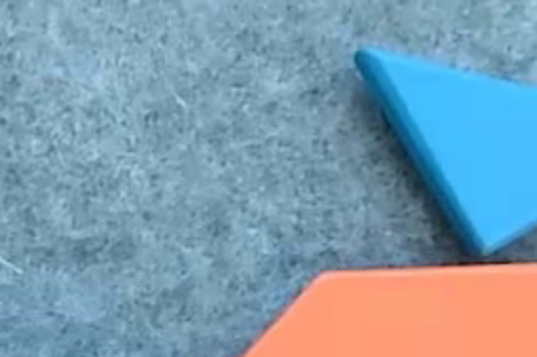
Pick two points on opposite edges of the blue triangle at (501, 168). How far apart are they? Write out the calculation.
Actual span ~ 2.4 cm
Endpoints: (481, 253), (522, 85)
Apparent span = sqrt((522 - 481)**2 + (253 - 85)**2) = 173 px
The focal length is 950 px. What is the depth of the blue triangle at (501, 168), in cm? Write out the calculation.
Depth = focal length * actual span / apparent span = 950 * 2.4 / 173 = 13.2 cm
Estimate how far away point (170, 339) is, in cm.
13.7
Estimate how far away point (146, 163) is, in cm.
13.9
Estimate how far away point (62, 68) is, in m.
0.140
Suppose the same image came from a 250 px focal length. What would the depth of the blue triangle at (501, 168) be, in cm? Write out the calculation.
Depth = focal length * actual span / apparent span = 250 * 2.4 / 173 = 3.5 cm
